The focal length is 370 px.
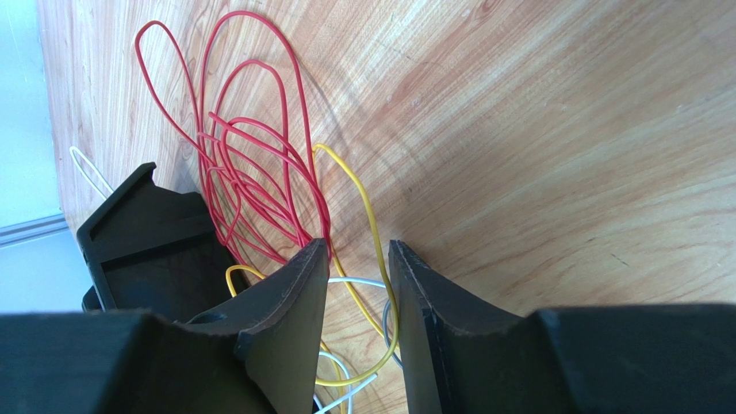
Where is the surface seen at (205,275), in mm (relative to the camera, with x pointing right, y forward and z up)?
(-101, 237, -45)

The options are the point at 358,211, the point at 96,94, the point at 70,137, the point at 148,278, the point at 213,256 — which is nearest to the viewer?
the point at 358,211

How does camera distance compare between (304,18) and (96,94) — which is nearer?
(304,18)

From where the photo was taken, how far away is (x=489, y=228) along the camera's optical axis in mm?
121

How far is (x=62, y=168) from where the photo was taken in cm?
65.0

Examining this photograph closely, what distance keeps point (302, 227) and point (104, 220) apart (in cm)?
12.5

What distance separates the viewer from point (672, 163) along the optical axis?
0.279 feet

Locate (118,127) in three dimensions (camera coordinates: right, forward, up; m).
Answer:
(-0.244, 0.366, 0.078)

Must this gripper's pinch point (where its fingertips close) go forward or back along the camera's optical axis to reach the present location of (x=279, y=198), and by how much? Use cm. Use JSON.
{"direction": "forward", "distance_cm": 5.2}

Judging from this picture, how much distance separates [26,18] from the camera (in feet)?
1.50

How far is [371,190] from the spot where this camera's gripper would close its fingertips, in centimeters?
2.4

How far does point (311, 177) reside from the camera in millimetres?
172

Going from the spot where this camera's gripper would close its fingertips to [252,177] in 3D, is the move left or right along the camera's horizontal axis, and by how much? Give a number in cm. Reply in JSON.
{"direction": "left", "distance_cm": 6.4}

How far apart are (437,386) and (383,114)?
100 millimetres

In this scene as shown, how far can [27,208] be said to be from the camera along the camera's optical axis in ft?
2.48

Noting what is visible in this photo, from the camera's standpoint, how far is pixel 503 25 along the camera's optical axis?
0.333 ft

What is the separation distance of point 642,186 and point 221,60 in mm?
200

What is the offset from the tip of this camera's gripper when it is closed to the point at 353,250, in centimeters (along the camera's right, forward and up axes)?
(-0.4, 2.1, -0.3)

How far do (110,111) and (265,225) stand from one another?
0.27 m

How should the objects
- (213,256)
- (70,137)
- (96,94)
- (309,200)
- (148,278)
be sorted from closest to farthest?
(309,200)
(148,278)
(213,256)
(96,94)
(70,137)

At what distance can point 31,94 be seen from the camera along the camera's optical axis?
0.55m

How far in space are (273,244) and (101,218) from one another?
0.10 meters

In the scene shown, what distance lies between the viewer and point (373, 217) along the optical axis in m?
0.15

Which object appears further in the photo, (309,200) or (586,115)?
(309,200)

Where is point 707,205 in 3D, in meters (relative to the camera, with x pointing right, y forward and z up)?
(0.078, 0.083, 0.000)

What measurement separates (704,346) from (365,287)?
146 mm

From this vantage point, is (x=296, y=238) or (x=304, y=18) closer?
(x=304, y=18)
